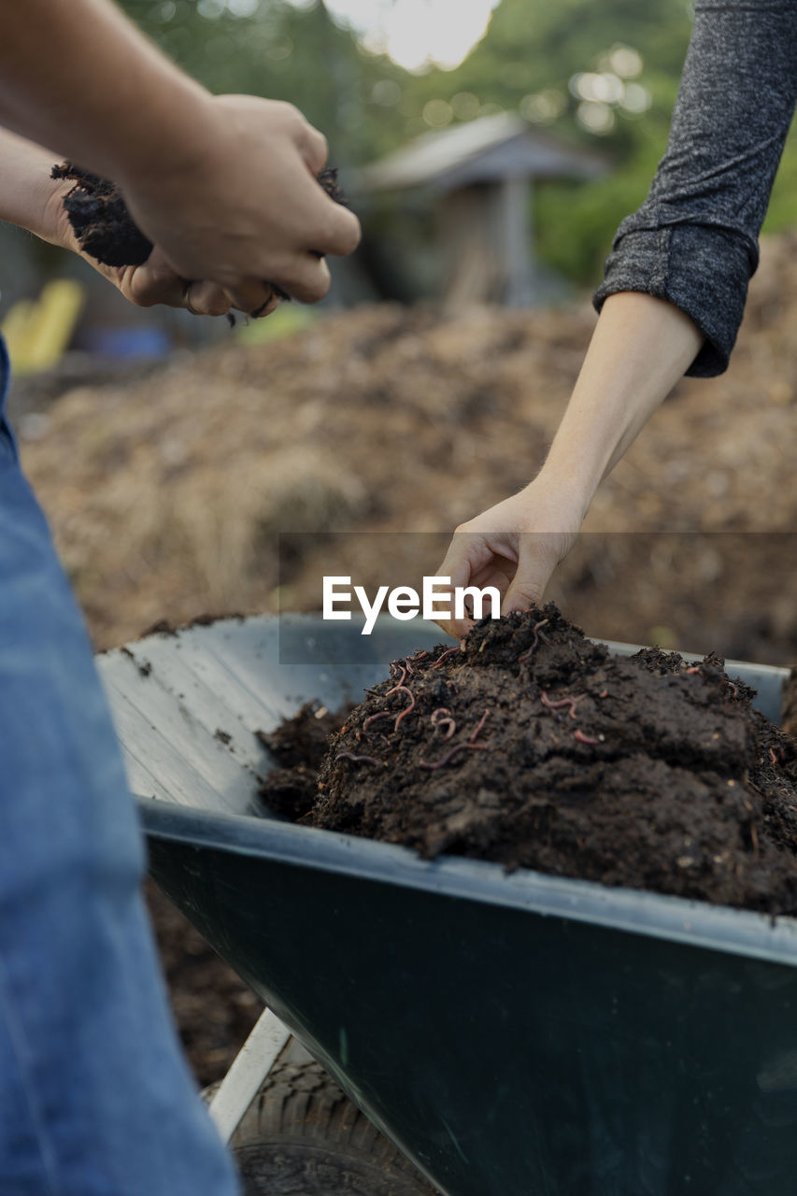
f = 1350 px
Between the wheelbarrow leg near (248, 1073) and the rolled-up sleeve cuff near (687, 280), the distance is 758 mm.
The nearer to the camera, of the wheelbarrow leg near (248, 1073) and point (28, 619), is point (28, 619).
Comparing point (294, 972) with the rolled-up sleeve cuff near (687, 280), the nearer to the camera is point (294, 972).
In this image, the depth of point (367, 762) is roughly 998 mm.
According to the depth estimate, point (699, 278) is 1121 mm from the camera.
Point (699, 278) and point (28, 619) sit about 654 mm from each other.
